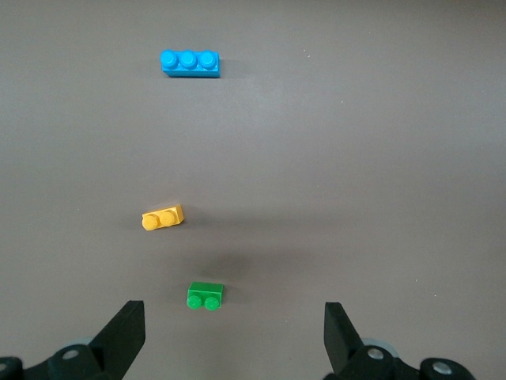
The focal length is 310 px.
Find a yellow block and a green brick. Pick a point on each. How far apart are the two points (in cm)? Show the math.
Yellow block: pixel (163, 218), depth ≈ 53.4 cm
Green brick: pixel (205, 296), depth ≈ 56.3 cm
Offset across the image ≈ 16.2 cm
Depth offset = 56.3 − 53.4 = 2.9 cm
Distance = √(offset across the image² + depth offset²) = √(16.2² + 2.9²) = 16.5 cm
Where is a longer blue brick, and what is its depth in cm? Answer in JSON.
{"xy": [190, 63], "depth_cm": 50.2}
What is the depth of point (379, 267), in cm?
60.9
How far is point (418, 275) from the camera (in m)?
0.613
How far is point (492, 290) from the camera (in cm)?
62.1
